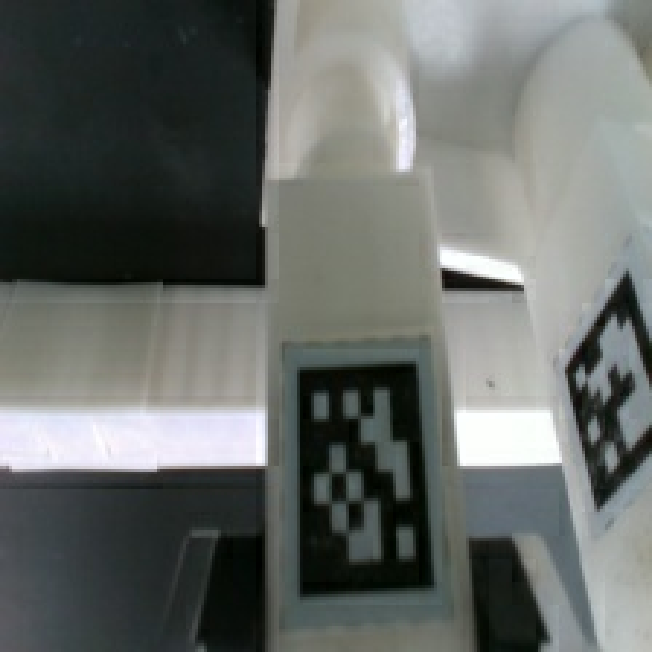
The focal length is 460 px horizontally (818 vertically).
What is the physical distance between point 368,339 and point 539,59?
0.081 metres

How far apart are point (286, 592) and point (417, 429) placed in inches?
0.90

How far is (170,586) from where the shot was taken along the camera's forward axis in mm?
269

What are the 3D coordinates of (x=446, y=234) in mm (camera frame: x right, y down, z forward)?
(32, -13, 126)

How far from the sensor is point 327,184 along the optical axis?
7.7cm

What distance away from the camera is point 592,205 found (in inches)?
3.75

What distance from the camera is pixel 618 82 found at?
0.102m

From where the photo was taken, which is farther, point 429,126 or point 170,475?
point 170,475

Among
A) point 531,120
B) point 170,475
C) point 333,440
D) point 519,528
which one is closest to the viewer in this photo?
point 333,440

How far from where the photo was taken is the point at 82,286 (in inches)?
6.09

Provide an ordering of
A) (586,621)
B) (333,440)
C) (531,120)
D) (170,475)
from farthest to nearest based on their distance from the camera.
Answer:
(586,621) > (170,475) > (531,120) > (333,440)

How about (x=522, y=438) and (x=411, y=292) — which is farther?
(x=522, y=438)

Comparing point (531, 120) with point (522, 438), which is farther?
point (522, 438)

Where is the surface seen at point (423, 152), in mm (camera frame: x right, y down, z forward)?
(27, -27, 133)

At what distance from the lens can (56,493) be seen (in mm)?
219

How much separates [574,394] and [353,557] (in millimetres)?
58

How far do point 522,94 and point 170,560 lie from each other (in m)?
0.220

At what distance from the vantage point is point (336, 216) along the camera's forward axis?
76 millimetres

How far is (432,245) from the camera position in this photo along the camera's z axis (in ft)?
0.245

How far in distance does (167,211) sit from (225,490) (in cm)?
10.4

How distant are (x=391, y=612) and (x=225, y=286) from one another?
0.355 feet

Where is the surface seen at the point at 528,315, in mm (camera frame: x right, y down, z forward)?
(66, -1, 155)

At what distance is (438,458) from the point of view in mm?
67
